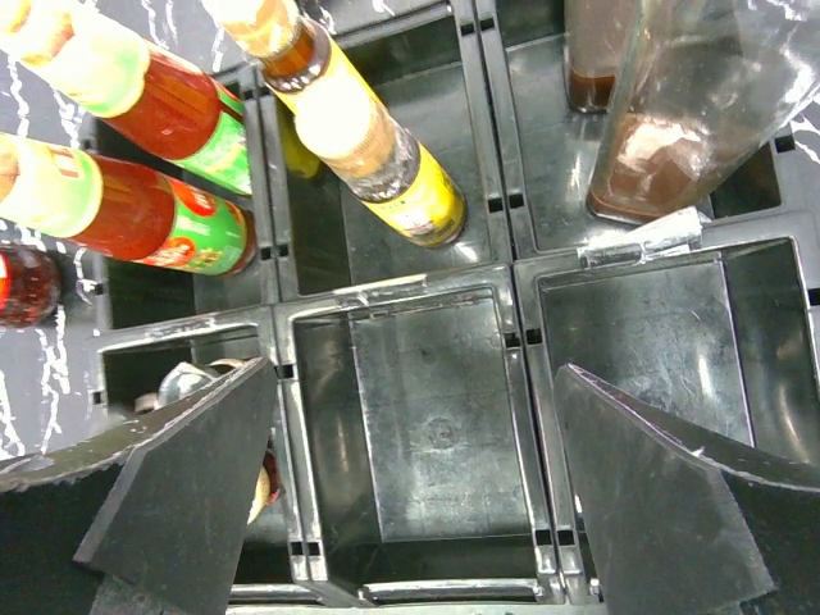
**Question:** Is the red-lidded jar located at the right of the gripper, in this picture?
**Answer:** No

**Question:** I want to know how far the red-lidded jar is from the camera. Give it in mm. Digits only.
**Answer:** 370

